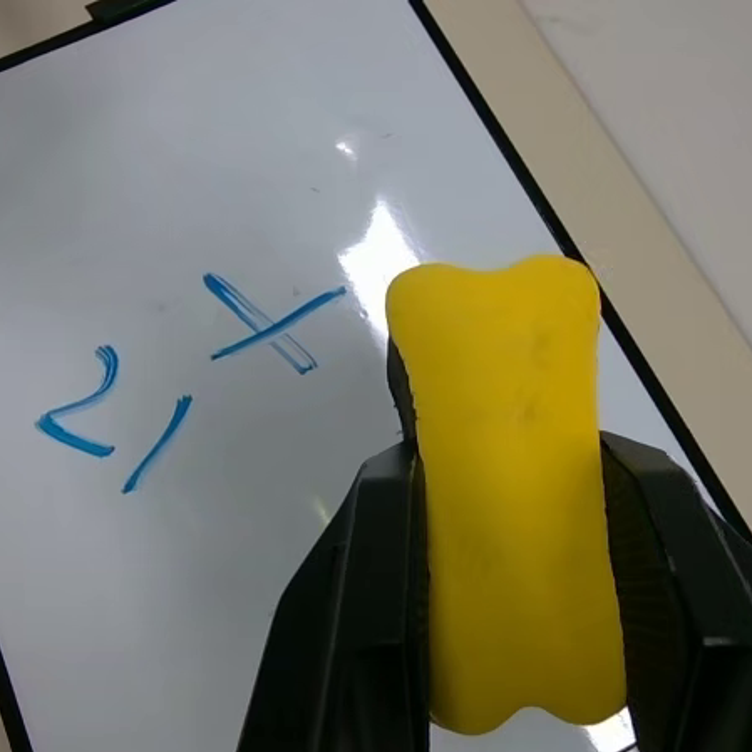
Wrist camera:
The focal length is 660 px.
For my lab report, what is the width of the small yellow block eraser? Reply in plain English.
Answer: Roughly 2.4 cm.
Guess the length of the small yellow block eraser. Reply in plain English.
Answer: It's 5.8 cm long.
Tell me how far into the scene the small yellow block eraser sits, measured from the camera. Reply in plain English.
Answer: Close to 8.5 cm.
